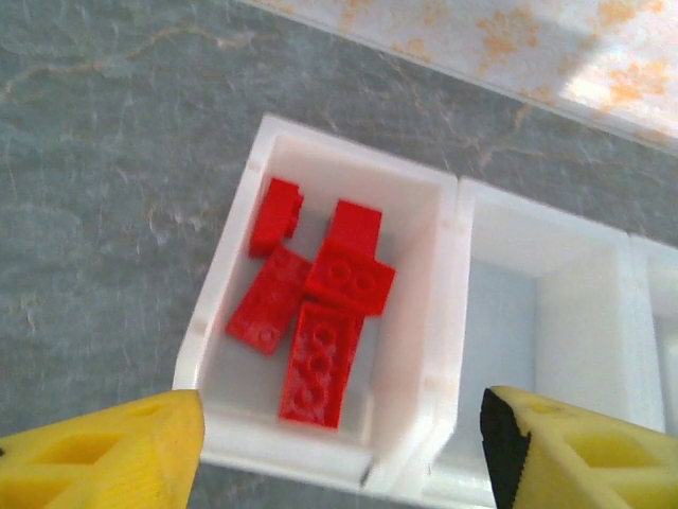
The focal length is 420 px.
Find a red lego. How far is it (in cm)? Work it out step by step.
Location: (260, 322)
Edge pixels: (247, 343), (297, 256)
Span in the image = sqrt((297 - 247)^2 + (343 - 256)^2) = 100 px
Physical span: about 6.1 cm
Distance = focal length * physical span / span in the image = 420 * 6.1 / 100 = 25.6 cm
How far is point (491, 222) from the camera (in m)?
0.268
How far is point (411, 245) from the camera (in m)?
0.261
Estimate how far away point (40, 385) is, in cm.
22.9
